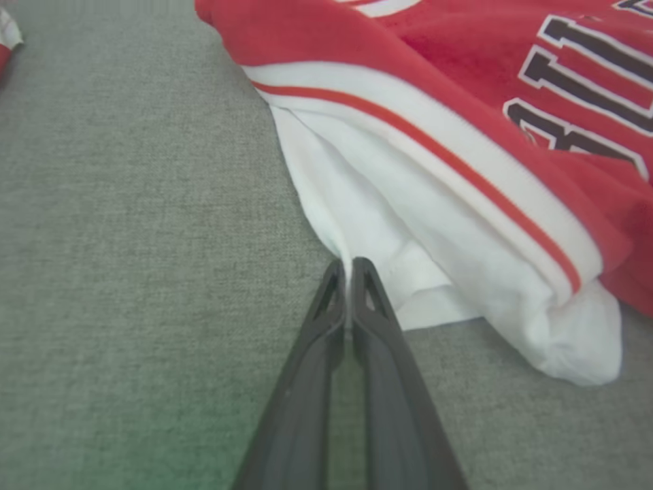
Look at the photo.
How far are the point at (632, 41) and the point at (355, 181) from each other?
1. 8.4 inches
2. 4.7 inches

2

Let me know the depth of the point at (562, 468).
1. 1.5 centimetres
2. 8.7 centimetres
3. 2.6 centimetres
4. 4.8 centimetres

2

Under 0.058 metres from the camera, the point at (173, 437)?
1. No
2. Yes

1

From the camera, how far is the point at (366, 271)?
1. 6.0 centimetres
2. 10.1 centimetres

2

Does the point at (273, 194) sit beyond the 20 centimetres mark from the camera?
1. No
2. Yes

1

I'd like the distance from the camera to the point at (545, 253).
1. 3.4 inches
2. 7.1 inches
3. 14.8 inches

1

